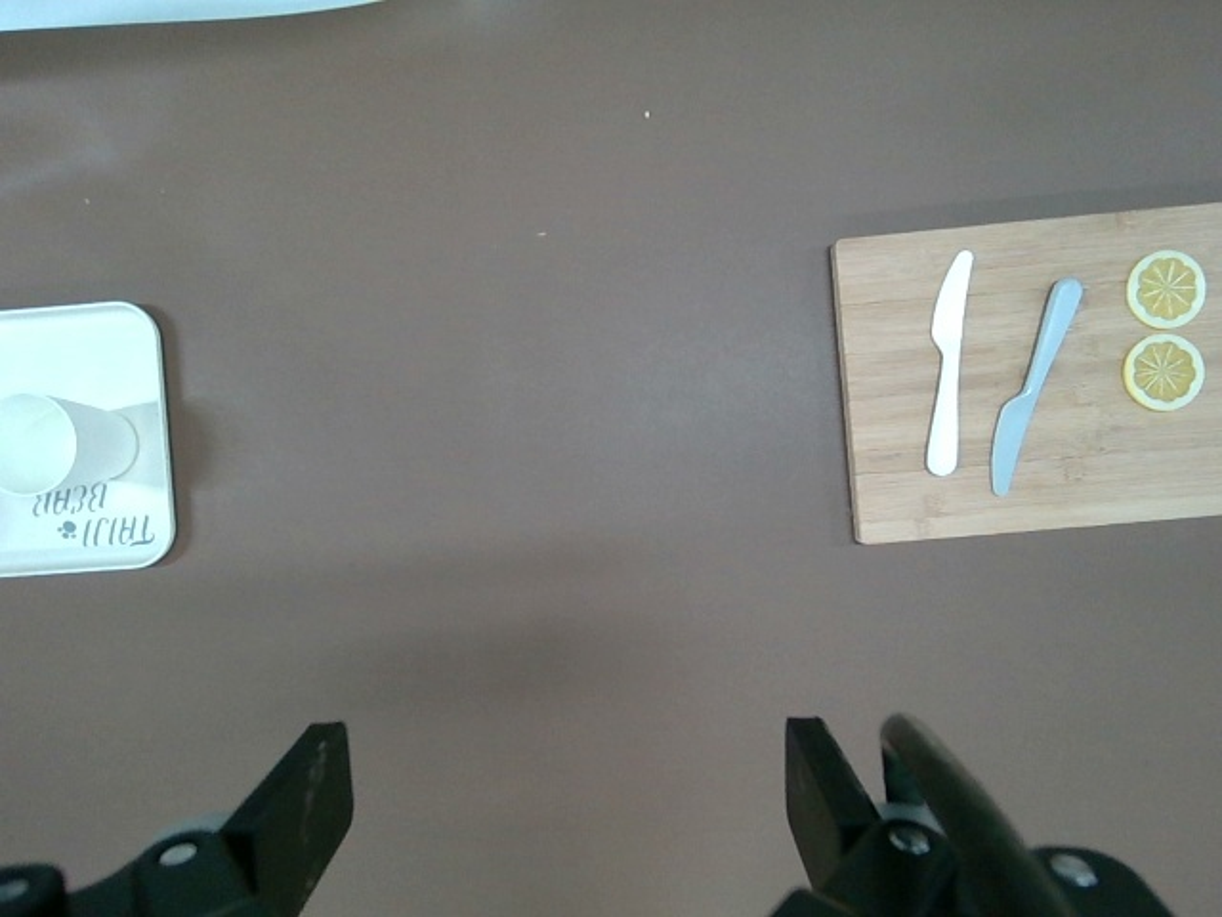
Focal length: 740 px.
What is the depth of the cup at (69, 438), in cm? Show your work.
Actual size ≈ 6.2 cm
Edges: (69, 402), (69, 486)
Apparent size = 486 - 402 = 84 px
Distance from the camera = focal length · actual size / apparent size = 740 · 6.2 / 84 = 54.6 cm
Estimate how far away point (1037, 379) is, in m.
0.564
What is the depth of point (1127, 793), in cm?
58.1
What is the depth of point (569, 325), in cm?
59.6
